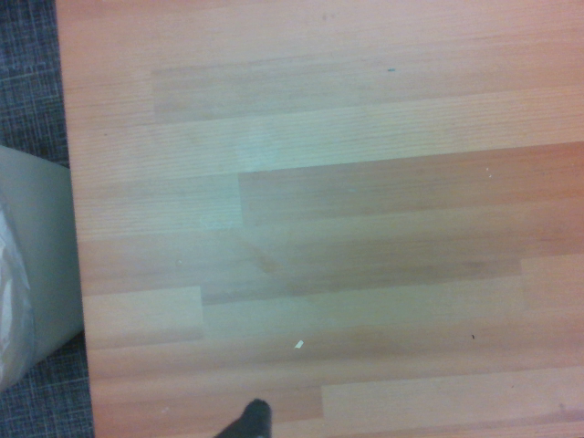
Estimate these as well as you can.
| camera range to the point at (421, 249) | 43.0 cm. |
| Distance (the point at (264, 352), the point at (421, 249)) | 14.6 cm. |
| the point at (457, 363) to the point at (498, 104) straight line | 20.3 cm. |
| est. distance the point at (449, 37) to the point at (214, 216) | 22.9 cm. |
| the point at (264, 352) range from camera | 43.0 cm. |
